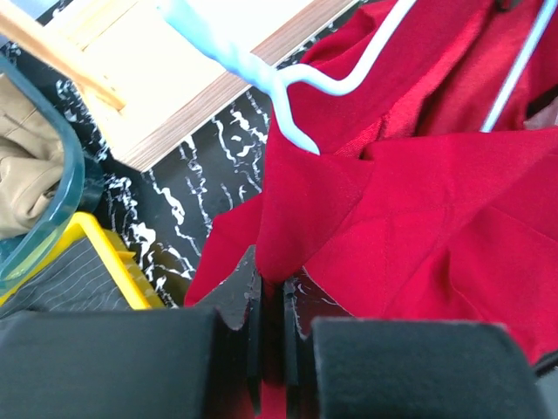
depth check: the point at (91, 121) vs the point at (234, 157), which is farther The point at (91, 121)
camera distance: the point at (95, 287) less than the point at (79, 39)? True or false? True
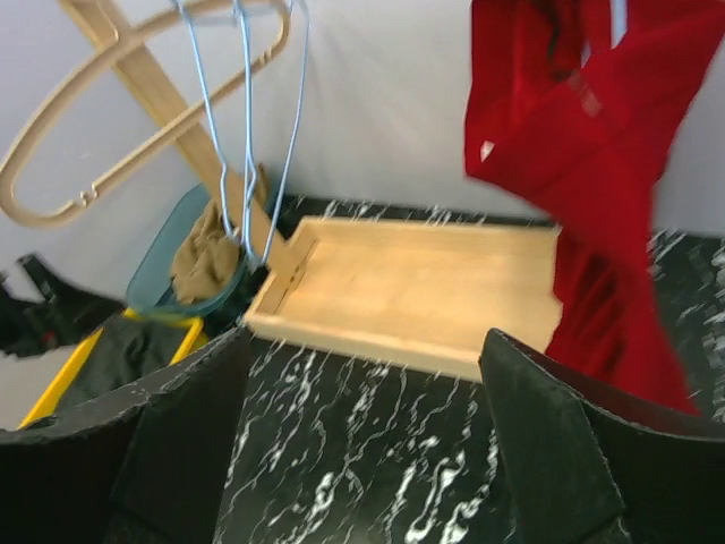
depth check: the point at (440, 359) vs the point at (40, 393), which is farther The point at (40, 393)
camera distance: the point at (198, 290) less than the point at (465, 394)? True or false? False
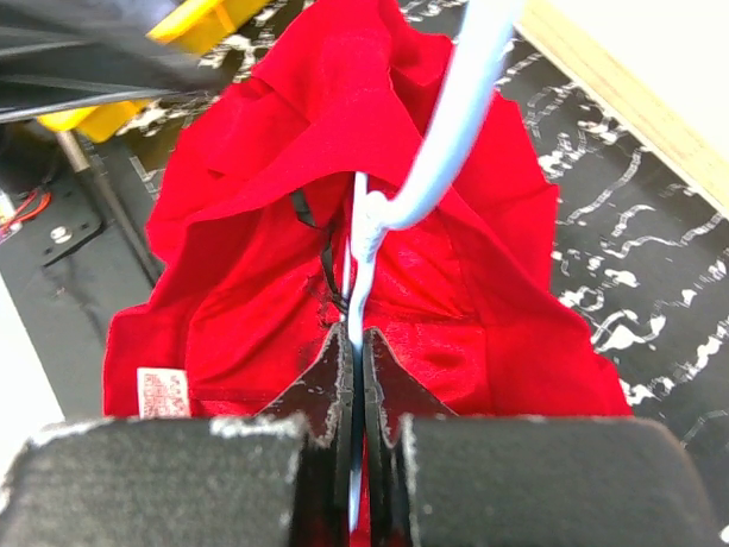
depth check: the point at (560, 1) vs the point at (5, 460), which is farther The point at (560, 1)
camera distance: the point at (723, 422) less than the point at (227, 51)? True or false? True
